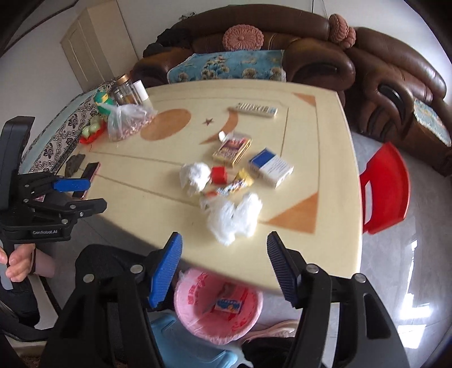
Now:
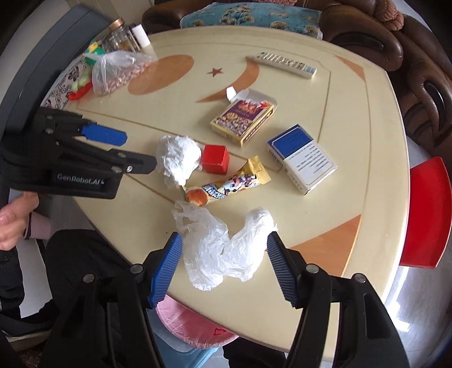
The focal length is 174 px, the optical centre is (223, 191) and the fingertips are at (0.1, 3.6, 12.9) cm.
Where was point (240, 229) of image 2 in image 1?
[240, 202]
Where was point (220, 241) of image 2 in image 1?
[230, 209]
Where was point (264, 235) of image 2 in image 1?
[254, 204]
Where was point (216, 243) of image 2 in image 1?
[228, 211]
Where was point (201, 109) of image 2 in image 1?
[204, 148]
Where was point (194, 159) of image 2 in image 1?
[207, 175]
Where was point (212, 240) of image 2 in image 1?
[226, 209]
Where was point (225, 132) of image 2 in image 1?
[222, 160]
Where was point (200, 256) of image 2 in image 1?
[220, 220]
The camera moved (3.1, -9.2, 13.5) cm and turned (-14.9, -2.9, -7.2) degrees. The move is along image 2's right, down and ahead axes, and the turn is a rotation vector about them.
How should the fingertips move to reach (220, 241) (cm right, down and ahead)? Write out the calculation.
Same point in image 1: (230, 209)
Lens distortion: small
With the camera's turn undone = (230, 209) rotated by (14.9, 2.9, 7.2) degrees = (239, 165)
Disparity in y = 165 - 241 = -76 px
Pixels from centre = 165 - 191 = -26 px
Depth = (focal length * move down - pixels from centre * move ahead) / disparity = (174 * (-9.2) - (-26) * 13.5) / (-76) = (-1600.8 - (-351)) / (-76) = -1249.8 / (-76) = 16.4 cm
Right of the camera = (x - centre x) * depth / focal length = (220 - 223) * 16.4 / 174 = -0.3 cm
Down from the camera = (y - centre y) * depth / focal length = (241 - 191) * 16.4 / 174 = 4.7 cm
From the fingertips = (right, down, depth) - fingertips = (-0.3, 4.7, 16.4) - (0.1, 3.6, 12.9) = (-0.4, 1.1, 3.5) cm
Between the fingers? no
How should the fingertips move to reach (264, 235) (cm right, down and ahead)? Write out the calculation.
Same point in image 1: (254, 204)
Lens distortion: small
With the camera's turn undone = (254, 204) rotated by (14.9, 2.9, 7.2) degrees = (265, 163)
Disparity in y = 163 - 235 = -72 px
Pixels from centre = 163 - 191 = -28 px
Depth = (focal length * move down - pixels from centre * move ahead) / disparity = (174 * (-9.2) - (-28) * 13.5) / (-72) = (-1600.8 - (-378)) / (-72) = -1222.8 / (-72) = 17.0 cm
Right of the camera ≈ 4.1 cm
Down from the camera ≈ 4.5 cm
From the fingertips = (right, down, depth) - fingertips = (4.1, 4.5, 17.0) - (0.1, 3.6, 12.9) = (4.0, 0.9, 4.1) cm
Between the fingers? no
